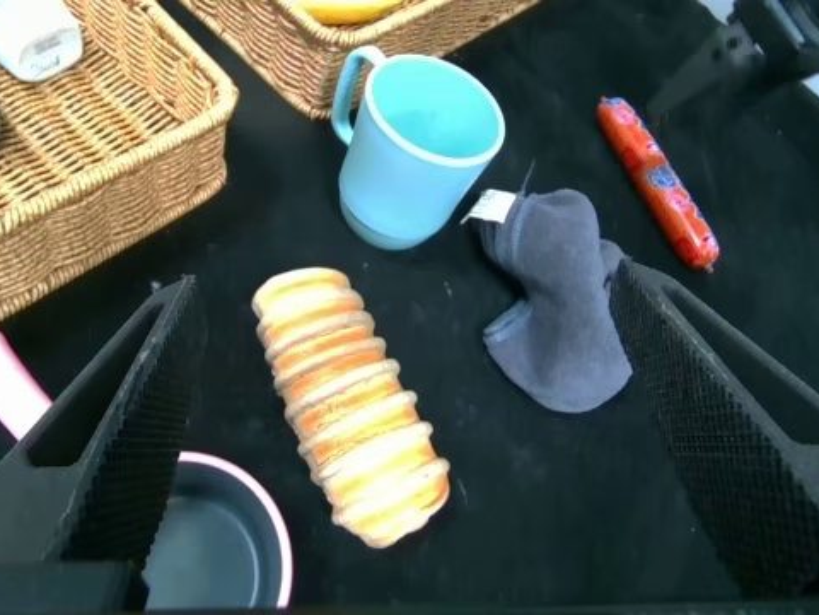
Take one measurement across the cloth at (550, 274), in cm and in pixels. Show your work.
Real span ≈ 13.9 cm
Edges: (539, 193), (569, 411)
Span in the image = sqrt((569 - 539)^2 + (411 - 193)^2) = 220 px
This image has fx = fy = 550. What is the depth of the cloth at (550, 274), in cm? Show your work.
Depth = focal length * real span / span in the image = 550 * 13.9 / 220 = 34.8 cm
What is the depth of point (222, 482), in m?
0.233
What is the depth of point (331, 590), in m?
0.256
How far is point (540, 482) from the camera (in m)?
0.309
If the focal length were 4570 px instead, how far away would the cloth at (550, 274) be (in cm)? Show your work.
Depth = focal length * real span / span in the image = 4570 * 13.9 / 220 = 288.7 cm
